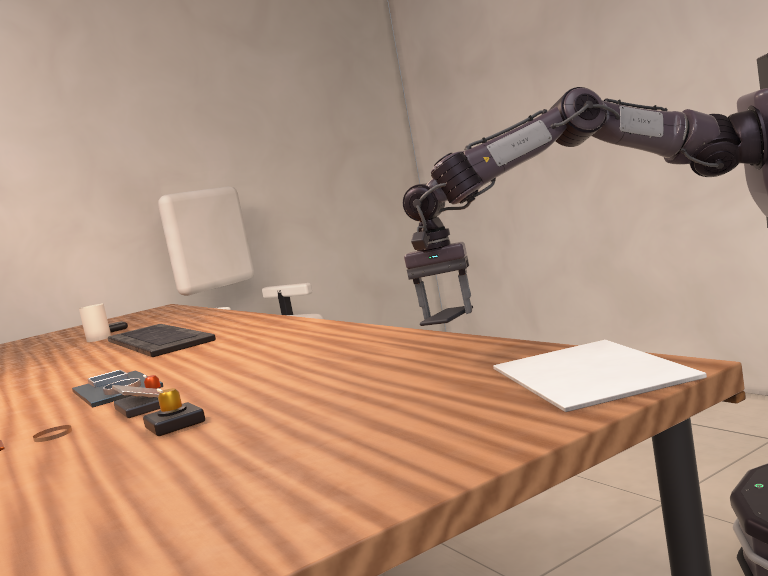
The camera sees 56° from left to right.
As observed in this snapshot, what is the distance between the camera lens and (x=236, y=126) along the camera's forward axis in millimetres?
4000

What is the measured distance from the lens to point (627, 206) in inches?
131.43

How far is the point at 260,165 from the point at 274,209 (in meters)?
0.257

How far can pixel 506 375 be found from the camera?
1.229 meters

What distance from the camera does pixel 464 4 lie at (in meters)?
3.945

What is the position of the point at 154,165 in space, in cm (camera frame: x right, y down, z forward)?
(-119.3, -63.7, 376.7)

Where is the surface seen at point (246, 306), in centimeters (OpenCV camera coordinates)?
(-76.7, 10.3, 404.1)

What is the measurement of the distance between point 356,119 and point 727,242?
2.289m

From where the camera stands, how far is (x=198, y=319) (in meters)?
2.819

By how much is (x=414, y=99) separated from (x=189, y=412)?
11.636 feet

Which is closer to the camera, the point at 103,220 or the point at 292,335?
the point at 292,335

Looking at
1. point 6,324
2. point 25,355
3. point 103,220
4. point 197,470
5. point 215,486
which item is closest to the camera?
point 215,486

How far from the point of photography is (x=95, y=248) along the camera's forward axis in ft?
11.872

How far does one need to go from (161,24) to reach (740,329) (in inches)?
124.20

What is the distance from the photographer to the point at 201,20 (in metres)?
3.891

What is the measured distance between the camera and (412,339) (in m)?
1.688

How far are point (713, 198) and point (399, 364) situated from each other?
2069mm

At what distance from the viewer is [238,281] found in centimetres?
378.4

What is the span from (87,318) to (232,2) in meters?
2.119

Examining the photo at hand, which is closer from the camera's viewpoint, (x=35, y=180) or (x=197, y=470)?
(x=197, y=470)

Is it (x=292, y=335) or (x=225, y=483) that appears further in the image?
(x=292, y=335)

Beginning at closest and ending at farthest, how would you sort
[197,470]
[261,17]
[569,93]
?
1. [197,470]
2. [569,93]
3. [261,17]

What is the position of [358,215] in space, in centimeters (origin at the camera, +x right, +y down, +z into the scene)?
(-15.5, -44.2, 441.5)
